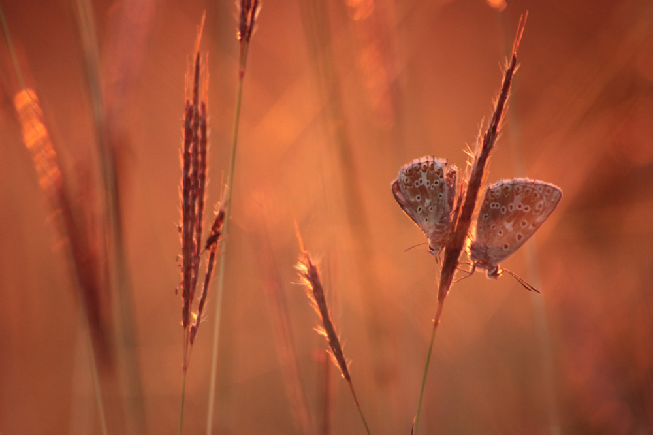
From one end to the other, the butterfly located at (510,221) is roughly 2.0 cm.
